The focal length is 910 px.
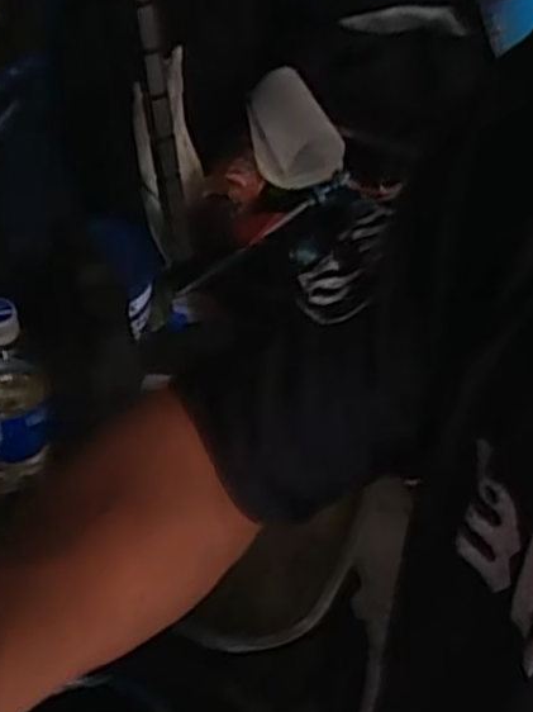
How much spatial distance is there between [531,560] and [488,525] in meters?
0.026

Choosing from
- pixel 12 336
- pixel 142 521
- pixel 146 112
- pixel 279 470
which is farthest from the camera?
pixel 146 112

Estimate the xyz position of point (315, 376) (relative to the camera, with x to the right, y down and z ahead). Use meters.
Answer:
(0.019, 0.009, 0.365)

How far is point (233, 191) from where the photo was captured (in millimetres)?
837

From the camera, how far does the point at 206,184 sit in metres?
0.826

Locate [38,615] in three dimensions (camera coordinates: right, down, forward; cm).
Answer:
(-7.5, 8.5, 28.8)

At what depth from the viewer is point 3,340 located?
60.3 centimetres

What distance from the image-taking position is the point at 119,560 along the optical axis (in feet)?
1.111

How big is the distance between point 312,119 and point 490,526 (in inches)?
23.00

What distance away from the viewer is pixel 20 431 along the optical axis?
2.124 ft

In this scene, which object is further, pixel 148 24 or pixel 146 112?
pixel 146 112

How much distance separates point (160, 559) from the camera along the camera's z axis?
0.360m

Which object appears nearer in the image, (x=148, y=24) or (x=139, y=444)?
(x=139, y=444)

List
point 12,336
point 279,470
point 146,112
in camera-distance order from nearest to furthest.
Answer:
point 279,470 < point 12,336 < point 146,112

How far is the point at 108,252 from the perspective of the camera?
81.2cm

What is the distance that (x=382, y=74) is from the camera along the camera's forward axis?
0.929 meters

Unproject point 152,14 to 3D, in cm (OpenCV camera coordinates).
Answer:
(-8.4, -24.6, 67.5)

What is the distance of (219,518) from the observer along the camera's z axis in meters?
0.396

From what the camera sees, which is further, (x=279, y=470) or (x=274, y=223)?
(x=274, y=223)

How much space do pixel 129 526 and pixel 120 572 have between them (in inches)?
0.70

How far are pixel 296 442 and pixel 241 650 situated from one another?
0.279 m

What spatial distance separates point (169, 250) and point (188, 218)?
0.032 metres

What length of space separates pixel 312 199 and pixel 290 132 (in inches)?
2.62
